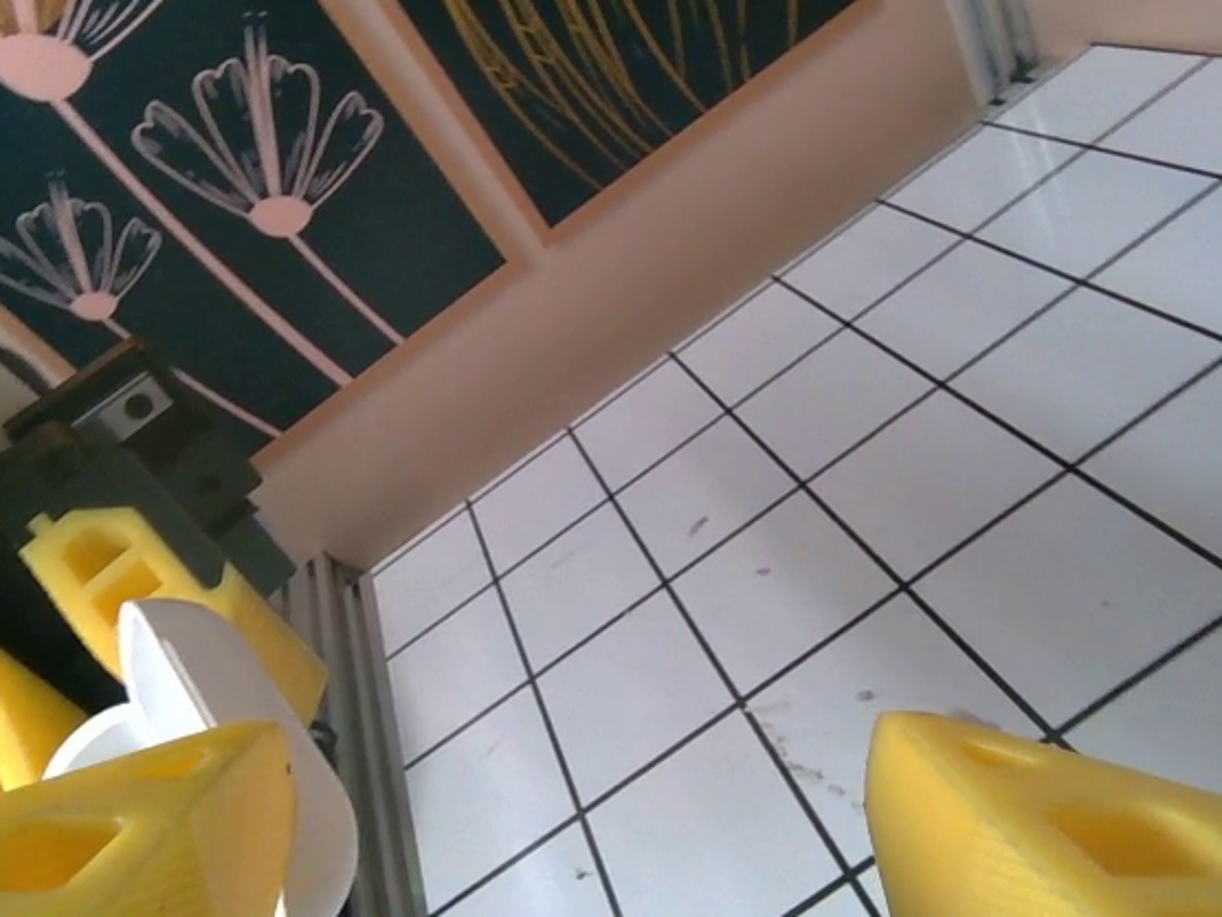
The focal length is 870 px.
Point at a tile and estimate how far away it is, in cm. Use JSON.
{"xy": [708, 845], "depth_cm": 39.5}
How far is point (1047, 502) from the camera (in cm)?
42.0
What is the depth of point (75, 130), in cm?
57.2
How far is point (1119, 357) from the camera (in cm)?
45.4
